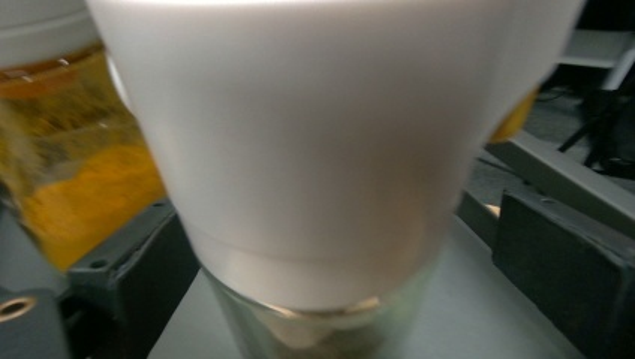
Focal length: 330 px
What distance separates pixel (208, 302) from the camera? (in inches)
6.1
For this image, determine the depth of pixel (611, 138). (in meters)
0.777
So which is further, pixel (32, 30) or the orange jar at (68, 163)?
orange jar at (68, 163)
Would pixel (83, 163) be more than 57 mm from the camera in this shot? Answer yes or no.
Yes
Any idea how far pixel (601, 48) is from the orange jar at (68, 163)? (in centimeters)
227.7
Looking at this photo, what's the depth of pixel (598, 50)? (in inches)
65.4
